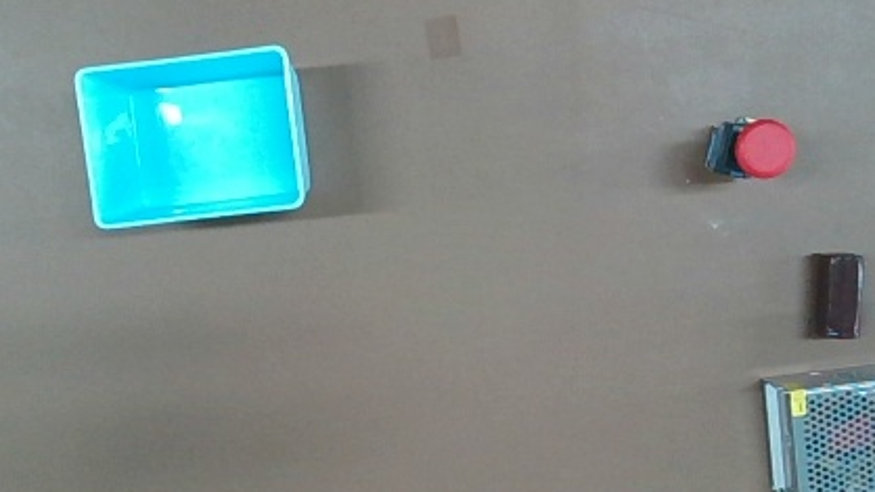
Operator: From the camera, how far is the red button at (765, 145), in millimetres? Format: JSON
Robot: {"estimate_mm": 525}
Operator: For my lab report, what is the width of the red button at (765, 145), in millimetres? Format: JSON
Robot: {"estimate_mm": 39}
